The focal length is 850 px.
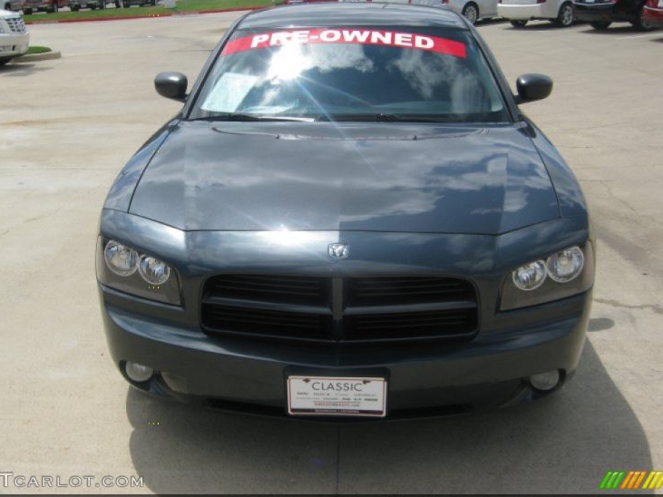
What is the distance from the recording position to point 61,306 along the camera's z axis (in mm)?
4891

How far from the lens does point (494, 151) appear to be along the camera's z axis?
373 centimetres

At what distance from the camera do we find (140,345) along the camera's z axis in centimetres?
308

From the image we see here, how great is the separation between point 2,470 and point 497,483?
1.89 m

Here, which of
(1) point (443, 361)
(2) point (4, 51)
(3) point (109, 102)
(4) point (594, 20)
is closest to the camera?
(1) point (443, 361)

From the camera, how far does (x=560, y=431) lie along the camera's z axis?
3539 mm

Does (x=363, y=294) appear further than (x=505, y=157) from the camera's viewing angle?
No

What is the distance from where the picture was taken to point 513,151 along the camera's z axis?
375 centimetres

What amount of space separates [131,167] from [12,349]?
129cm

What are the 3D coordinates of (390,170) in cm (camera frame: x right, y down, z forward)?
(24, -32, 350)

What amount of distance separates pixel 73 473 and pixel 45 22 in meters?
34.6

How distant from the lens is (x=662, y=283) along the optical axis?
17.1ft

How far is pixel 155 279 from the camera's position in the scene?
3086mm

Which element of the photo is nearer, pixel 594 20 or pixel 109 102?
pixel 109 102

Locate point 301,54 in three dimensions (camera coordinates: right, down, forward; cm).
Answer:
(-16, -104, 457)

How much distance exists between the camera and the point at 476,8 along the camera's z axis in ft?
86.6

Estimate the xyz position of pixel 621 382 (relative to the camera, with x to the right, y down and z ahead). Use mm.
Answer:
(1346, 621, 3955)

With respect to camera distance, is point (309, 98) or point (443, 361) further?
point (309, 98)

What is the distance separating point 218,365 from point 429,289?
2.58 feet

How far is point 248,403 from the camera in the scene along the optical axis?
3055 millimetres

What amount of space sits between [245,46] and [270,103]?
0.58 m

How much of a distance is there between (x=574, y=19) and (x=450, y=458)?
23.0 meters

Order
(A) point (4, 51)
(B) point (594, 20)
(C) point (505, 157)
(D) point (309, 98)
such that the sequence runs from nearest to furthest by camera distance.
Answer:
(C) point (505, 157) < (D) point (309, 98) < (A) point (4, 51) < (B) point (594, 20)
